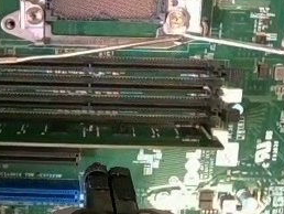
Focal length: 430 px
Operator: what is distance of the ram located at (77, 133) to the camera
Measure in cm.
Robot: 21.0 cm
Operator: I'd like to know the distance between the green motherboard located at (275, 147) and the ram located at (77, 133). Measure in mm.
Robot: 107 mm
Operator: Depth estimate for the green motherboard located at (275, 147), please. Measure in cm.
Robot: 24.6 cm
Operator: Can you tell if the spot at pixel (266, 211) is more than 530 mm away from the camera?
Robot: no
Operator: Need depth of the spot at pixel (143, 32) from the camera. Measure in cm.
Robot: 21.6 cm
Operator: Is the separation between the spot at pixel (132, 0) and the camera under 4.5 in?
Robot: no
